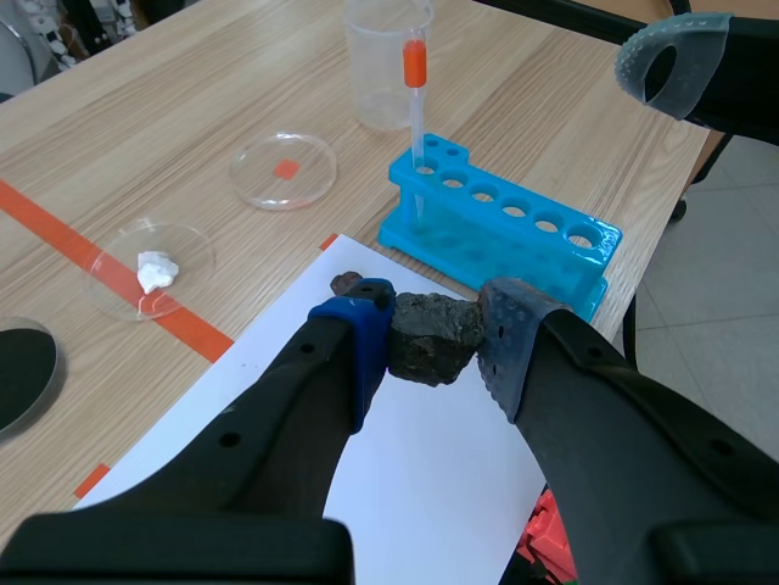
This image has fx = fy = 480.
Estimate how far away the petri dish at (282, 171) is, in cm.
42.1
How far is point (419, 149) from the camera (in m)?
0.300
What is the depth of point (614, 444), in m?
0.088
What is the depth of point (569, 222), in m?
0.286
